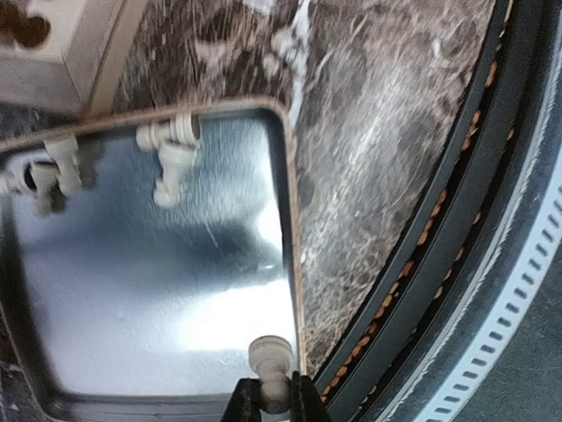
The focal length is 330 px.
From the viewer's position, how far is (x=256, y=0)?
0.14 metres

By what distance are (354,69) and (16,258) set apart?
0.677 ft

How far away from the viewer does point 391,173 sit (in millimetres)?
155

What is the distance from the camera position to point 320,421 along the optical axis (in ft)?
0.22

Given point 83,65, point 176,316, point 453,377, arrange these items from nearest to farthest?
point 83,65 → point 176,316 → point 453,377

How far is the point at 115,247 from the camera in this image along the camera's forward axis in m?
0.14

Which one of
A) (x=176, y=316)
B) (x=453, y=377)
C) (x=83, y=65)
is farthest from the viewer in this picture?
(x=453, y=377)

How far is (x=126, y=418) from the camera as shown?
15.3cm

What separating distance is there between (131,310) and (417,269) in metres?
0.15

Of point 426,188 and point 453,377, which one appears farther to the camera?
point 453,377

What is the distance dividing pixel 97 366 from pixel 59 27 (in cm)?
17.9

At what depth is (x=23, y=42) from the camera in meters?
0.10

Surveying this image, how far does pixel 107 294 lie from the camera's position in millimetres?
148

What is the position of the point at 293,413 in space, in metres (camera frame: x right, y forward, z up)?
(0.003, 0.070, -0.050)

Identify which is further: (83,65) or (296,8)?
(296,8)

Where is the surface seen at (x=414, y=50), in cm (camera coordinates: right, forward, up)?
(7.0, 14.6, 8.3)

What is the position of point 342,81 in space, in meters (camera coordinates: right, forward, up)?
(0.030, 0.145, 0.062)

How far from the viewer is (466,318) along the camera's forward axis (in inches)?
6.71

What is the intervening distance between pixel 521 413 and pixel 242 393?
29.4 centimetres

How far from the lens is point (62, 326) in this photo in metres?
0.15

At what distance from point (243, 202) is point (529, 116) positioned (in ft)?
0.60

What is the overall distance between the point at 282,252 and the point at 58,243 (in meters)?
0.12
